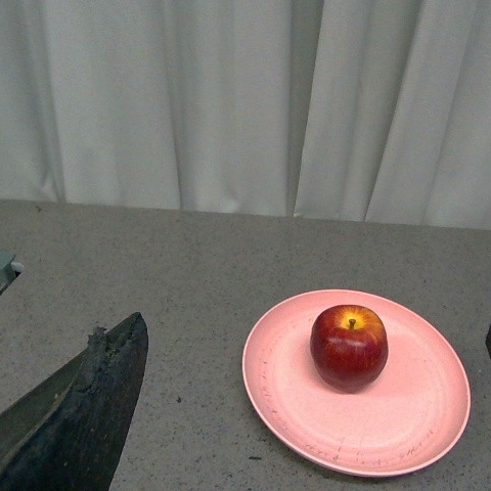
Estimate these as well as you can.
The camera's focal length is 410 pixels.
depth to the apple - 38.3 cm
the apple lateral side relative to the gripper - right
horizontal and vertical gripper correction for the plate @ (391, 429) - right by 9.9 cm and down by 26.9 cm
